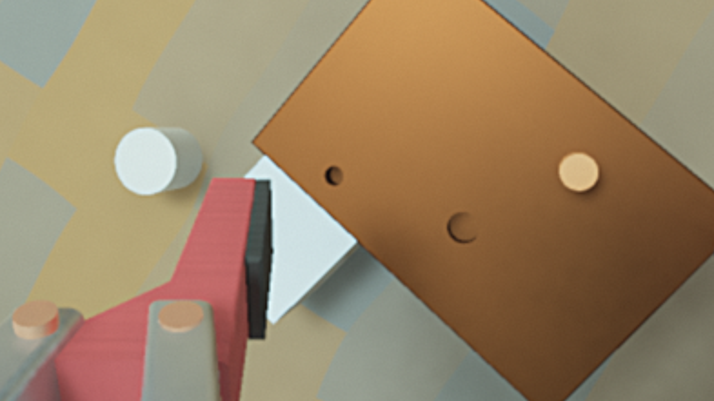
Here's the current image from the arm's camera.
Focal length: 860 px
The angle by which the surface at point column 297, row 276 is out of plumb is 90 deg.
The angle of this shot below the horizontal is 76 deg.
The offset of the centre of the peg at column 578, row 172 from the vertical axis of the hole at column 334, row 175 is 5 cm.
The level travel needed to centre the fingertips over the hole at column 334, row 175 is 4 cm.
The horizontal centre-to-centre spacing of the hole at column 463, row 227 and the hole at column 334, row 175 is 3 cm.
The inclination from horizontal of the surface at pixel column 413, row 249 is 0 deg.
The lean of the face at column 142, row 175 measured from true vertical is 90 deg.
